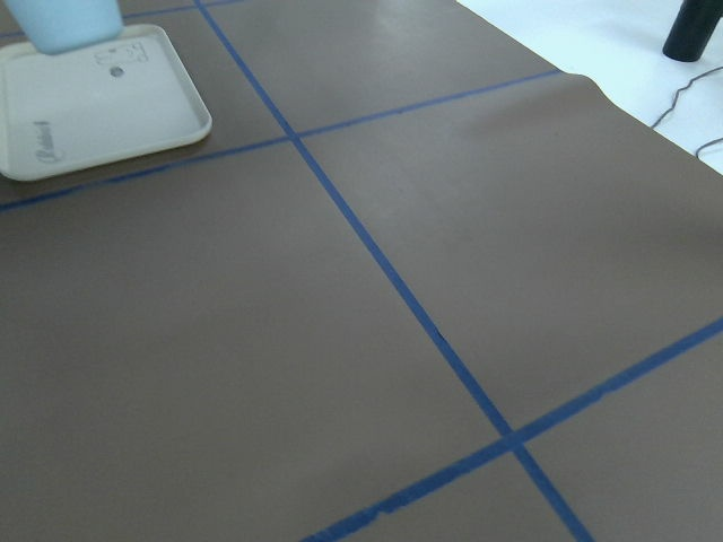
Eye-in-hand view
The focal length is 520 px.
Say the depth of point x=375, y=379. Give it in cm. Format: JSON
Answer:
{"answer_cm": 39.5}
Say the depth of point x=502, y=195. Give it in cm. Format: JSON
Answer:
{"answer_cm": 56.2}
Say the depth of point x=103, y=256. Give it in cm. Format: JSON
Answer:
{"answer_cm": 50.0}
